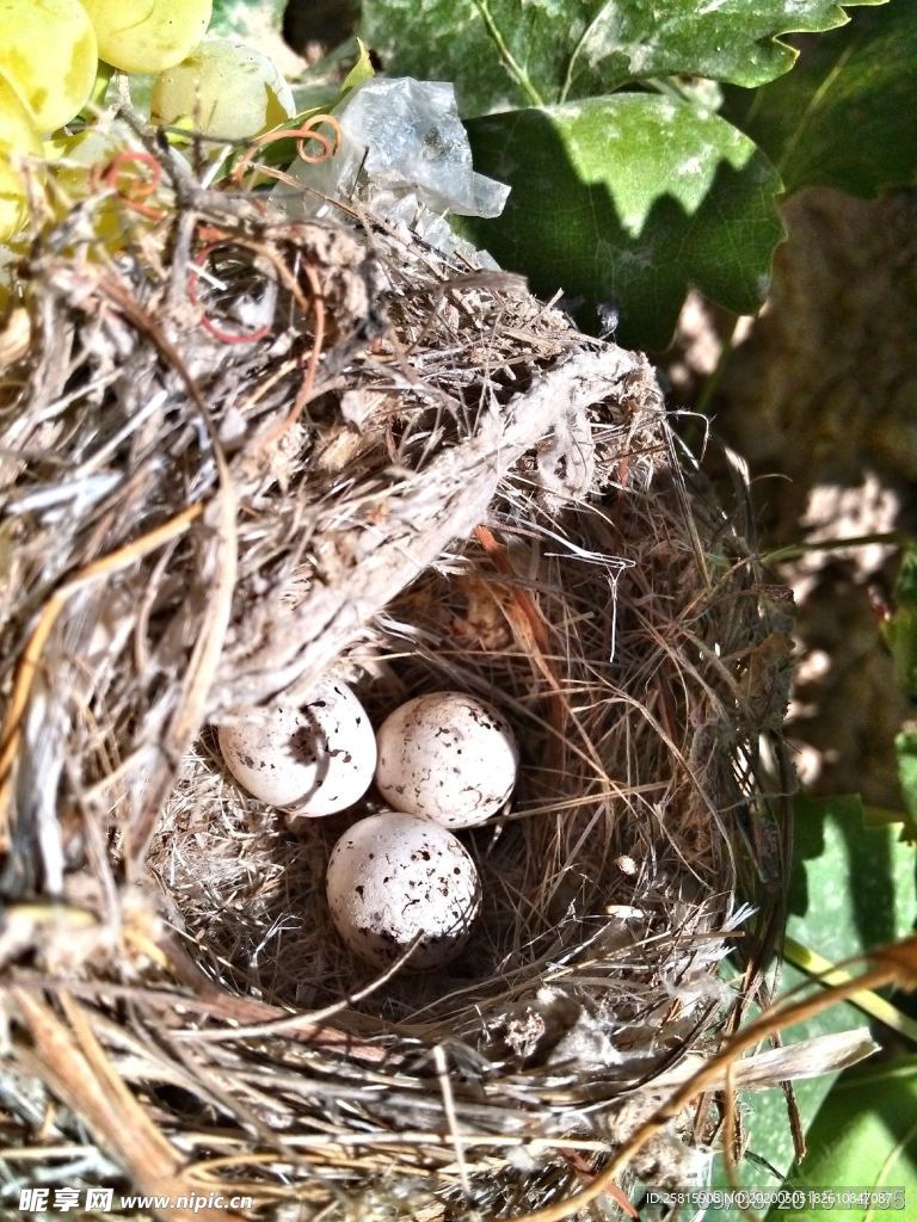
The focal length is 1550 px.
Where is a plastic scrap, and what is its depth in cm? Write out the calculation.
Location: (404, 160)
Endpoints: (343, 139), (504, 197)
Size in the image = sqrt((504 - 343)^2 + (197 - 139)^2) = 171 px
Real size: about 1.9 cm
Distance from the camera = focal length * real size / size in the image = 1550 * 1.9 / 171 = 17.2 cm
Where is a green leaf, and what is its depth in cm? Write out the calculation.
Location: (631, 208)
Endpoints: (474, 166), (775, 245)
Size in the image = sqrt((775 - 474)^2 + (245 - 166)^2) = 311 px
Real size: about 3.8 cm
Distance from the camera = focal length * real size / size in the image = 1550 * 3.8 / 311 = 18.9 cm
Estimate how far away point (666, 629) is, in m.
0.177
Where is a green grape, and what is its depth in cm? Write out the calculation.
Location: (222, 91)
Endpoints: (153, 90), (291, 93)
Size in the image = sqrt((291 - 153)^2 + (93 - 90)^2) = 138 px
Real size: about 1.5 cm
Distance from the camera = focal length * real size / size in the image = 1550 * 1.5 / 138 = 16.8 cm
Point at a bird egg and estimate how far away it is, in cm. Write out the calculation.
Location: (305, 752)
Endpoints: (225, 760), (374, 744)
Size in the image = sqrt((374 - 225)^2 + (760 - 744)^2) = 150 px
Real size: about 1.7 cm
Distance from the camera = focal length * real size / size in the image = 1550 * 1.7 / 150 = 17.6 cm
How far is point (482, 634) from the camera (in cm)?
19.0
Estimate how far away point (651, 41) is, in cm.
18.8
